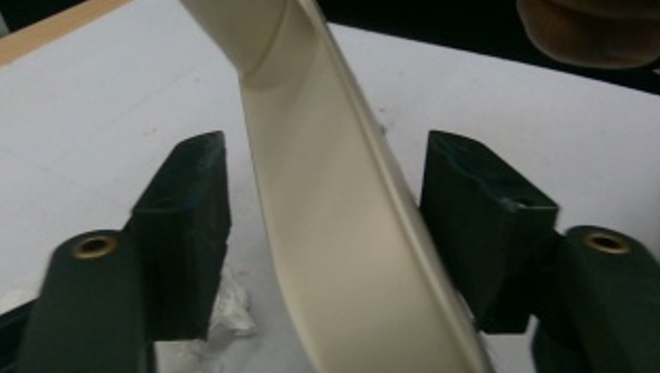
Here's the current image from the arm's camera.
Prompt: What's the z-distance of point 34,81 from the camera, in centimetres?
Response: 35.9cm

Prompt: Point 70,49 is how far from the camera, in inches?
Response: 15.7in

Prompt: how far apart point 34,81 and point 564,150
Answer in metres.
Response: 0.405m

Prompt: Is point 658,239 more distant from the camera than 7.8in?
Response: yes

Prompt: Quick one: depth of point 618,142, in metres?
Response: 0.325m

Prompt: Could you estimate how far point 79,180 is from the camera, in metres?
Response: 0.275m

